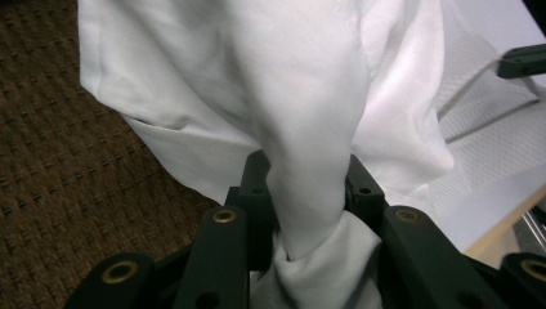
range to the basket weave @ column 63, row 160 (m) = 0.244
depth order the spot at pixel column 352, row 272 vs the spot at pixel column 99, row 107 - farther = spot at pixel column 99, row 107
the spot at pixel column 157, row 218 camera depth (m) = 0.256
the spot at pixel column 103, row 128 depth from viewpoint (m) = 0.256
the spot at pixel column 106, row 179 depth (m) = 0.250
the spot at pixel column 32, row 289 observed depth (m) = 0.224
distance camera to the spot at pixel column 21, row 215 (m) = 0.229
